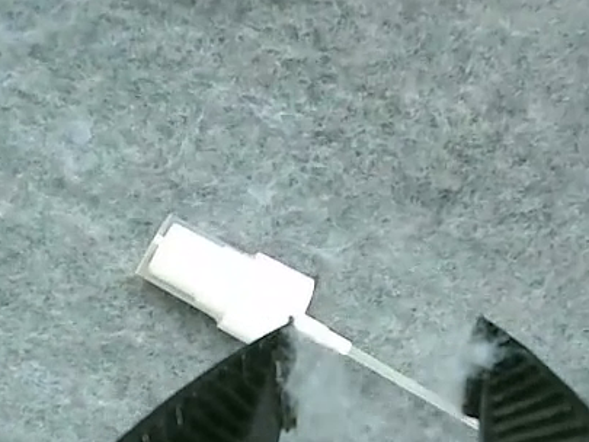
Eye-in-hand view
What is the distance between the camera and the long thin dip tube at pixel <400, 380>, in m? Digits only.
0.196
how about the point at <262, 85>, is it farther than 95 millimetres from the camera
yes
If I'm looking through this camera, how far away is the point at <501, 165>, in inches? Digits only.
7.2
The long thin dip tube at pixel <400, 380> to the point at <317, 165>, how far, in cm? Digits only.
7.1
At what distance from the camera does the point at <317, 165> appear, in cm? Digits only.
17.8
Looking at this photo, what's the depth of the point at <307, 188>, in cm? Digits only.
17.9
